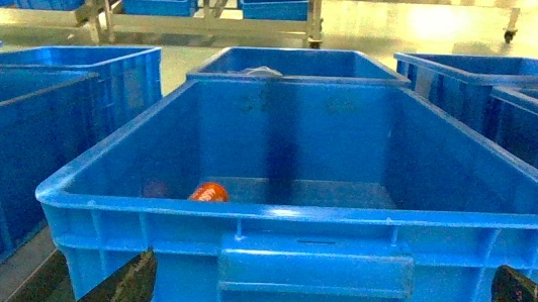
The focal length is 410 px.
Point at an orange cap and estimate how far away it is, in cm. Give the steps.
Location: (209, 192)
Edges: (193, 191), (227, 191)
Span in the image = 227 − 193 = 34 px
Real span ≈ 4.3 cm
Distance from the camera = focal length × real span / span in the image = 410 × 4.3 / 34 = 51.9 cm
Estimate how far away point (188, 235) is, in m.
0.22
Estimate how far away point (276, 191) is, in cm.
60.2
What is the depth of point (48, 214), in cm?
22.5
